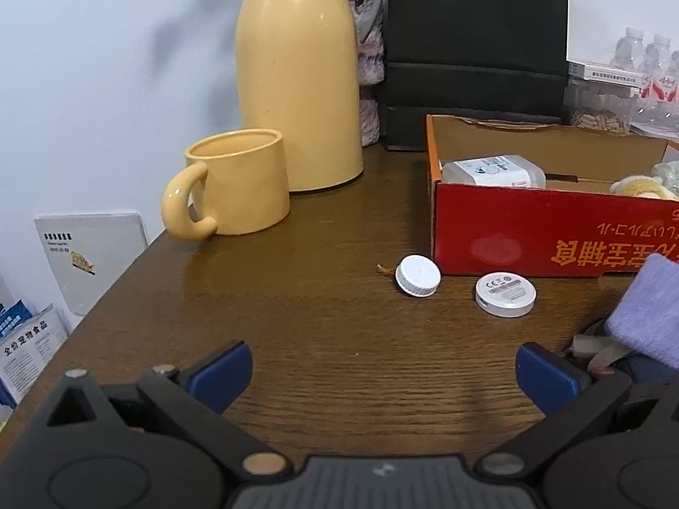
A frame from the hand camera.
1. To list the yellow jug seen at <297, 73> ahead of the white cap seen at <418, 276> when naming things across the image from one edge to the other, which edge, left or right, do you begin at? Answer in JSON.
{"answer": "left"}
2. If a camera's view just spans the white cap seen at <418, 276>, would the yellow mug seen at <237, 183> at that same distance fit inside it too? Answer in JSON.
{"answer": "no"}
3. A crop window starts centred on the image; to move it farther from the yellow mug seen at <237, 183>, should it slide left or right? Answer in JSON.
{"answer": "right"}
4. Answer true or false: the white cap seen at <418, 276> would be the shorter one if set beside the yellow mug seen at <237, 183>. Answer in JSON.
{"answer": "true"}
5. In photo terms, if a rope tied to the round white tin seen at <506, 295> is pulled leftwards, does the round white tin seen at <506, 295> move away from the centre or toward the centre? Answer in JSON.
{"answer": "toward the centre"}
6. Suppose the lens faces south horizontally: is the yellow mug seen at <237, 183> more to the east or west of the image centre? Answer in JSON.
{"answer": "east"}
